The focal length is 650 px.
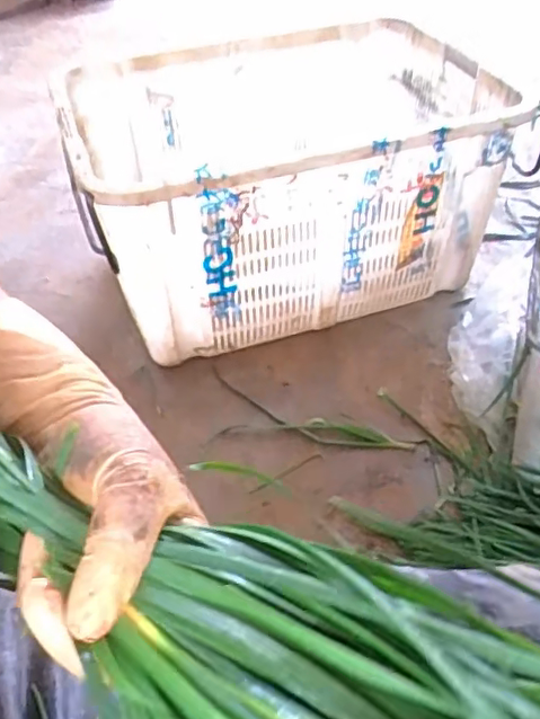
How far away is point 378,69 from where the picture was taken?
1.195 metres

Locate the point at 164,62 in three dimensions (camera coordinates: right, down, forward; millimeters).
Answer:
(-181, -508, 1111)

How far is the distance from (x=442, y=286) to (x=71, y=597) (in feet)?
3.260

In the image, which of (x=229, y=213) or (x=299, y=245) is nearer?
(x=229, y=213)

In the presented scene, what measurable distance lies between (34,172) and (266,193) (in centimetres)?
83.1

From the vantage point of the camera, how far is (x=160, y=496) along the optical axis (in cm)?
25.6

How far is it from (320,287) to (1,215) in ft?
2.557

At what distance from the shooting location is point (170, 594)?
23.6 cm

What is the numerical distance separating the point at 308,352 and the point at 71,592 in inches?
33.95

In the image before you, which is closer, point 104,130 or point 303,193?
point 303,193

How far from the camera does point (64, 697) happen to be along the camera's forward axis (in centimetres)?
32.5

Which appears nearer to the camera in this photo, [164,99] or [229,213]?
[229,213]

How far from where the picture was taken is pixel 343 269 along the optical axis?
100.9 cm

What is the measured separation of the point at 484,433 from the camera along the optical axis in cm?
95.8

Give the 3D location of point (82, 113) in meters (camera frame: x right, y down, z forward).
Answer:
(-0.331, -0.436, 1.153)

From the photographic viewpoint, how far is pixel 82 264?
1.242 metres

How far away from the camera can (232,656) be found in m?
0.218

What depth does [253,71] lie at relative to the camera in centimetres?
114.1

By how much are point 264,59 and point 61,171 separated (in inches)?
21.86

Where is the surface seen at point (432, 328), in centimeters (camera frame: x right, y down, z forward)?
(27.5, -5.3, 110.5)

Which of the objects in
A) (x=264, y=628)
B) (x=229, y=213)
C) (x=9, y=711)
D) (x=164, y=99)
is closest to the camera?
(x=264, y=628)

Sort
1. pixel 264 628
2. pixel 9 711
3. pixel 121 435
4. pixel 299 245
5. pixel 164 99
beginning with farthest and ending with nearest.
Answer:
pixel 164 99 > pixel 299 245 > pixel 9 711 > pixel 121 435 > pixel 264 628

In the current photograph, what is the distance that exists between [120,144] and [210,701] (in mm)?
1142
